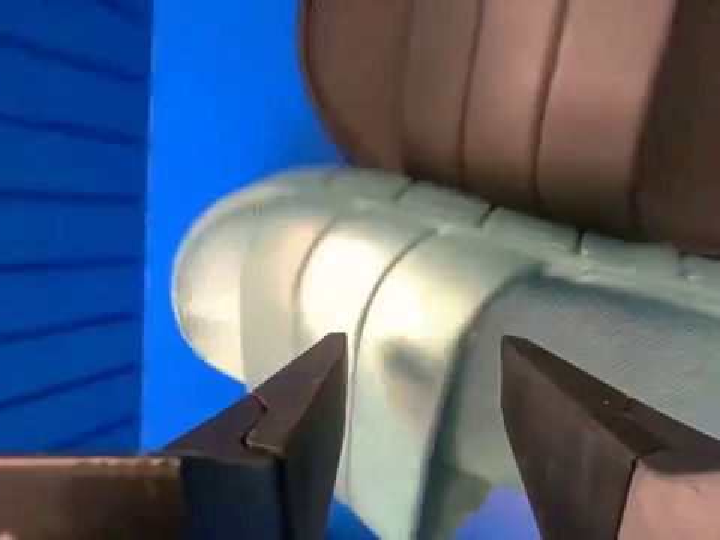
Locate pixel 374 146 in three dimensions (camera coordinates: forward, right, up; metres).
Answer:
(0.157, 0.005, 0.040)

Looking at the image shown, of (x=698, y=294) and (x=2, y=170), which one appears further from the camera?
(x=2, y=170)

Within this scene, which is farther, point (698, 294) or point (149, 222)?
point (149, 222)

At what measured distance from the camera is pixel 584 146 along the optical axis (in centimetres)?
10.7

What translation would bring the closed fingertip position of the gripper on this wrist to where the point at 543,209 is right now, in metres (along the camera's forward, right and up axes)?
(0.014, 0.031, 0.036)

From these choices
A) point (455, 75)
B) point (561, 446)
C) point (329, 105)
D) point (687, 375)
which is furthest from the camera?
point (329, 105)

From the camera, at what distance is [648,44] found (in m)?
0.09

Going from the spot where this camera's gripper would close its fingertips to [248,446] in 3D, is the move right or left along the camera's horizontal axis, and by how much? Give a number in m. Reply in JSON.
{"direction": "left", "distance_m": 0.030}

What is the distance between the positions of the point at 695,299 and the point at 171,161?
0.22 m

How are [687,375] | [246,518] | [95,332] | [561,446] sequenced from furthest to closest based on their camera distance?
1. [95,332]
2. [687,375]
3. [561,446]
4. [246,518]

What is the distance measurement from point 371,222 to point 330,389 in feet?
0.18

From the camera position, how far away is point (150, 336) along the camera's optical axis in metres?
0.24

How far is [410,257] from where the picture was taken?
0.376 ft

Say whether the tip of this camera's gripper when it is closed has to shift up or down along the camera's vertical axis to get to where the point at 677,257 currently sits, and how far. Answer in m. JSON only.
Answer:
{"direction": "up", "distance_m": 0.023}

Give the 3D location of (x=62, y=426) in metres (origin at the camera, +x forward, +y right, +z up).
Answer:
(0.201, -0.120, -0.063)

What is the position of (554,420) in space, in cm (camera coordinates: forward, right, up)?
(7.7, 3.2, -2.5)

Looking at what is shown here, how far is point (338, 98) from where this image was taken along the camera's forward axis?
0.16 m

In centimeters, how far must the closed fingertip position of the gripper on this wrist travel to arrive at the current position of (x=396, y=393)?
1.3

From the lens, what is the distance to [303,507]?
6.9 centimetres

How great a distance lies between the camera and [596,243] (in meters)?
0.12

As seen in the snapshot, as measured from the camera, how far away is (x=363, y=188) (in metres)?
0.14

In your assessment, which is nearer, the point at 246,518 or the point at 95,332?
the point at 246,518

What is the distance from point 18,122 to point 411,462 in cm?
16.9

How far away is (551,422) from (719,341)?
0.05 m

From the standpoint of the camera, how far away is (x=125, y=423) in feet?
0.78

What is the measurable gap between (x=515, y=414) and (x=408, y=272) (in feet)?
0.13

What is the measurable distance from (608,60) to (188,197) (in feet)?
0.62
